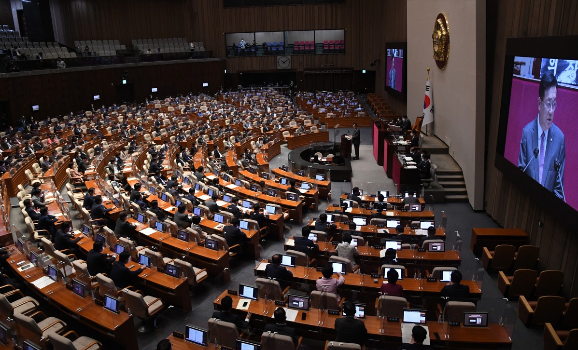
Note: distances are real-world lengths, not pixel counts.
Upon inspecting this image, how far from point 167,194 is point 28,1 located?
26.3 meters

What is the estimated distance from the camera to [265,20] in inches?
1478

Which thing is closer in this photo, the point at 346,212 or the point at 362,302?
the point at 362,302

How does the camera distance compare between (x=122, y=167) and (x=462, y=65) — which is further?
(x=122, y=167)

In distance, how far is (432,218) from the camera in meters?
11.3

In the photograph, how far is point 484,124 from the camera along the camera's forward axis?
1232cm

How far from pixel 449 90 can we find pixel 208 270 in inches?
423

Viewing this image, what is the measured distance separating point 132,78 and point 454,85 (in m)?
24.0

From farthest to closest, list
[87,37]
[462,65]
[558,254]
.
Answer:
1. [87,37]
2. [462,65]
3. [558,254]

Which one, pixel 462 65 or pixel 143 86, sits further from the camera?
pixel 143 86

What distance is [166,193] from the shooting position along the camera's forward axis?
1255 cm

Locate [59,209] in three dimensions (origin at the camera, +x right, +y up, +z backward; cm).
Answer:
(-634, -95, -1179)

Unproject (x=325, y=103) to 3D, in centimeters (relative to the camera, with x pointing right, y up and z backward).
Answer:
(260, 508, -3020)

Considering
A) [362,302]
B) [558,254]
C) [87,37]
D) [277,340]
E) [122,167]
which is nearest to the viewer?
[277,340]

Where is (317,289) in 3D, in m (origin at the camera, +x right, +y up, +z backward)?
(0.50, -1.96, -7.30)

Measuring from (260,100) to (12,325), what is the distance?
26.7 meters

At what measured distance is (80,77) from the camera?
26.8 meters

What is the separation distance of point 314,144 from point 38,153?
11595 mm

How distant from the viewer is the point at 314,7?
122 ft

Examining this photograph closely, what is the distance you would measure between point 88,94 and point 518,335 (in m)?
27.5

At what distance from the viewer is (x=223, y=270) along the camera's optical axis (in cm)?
863

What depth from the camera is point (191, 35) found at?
1518 inches

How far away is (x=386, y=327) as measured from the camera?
625 centimetres
